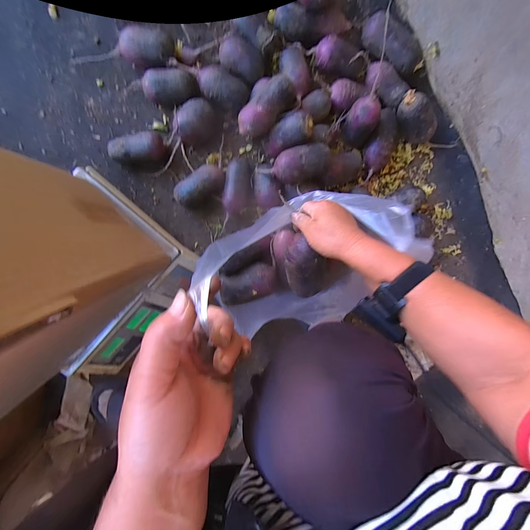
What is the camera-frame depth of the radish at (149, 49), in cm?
52.4
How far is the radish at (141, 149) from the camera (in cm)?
54.7
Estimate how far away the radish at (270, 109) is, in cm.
50.6
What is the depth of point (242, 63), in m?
0.508
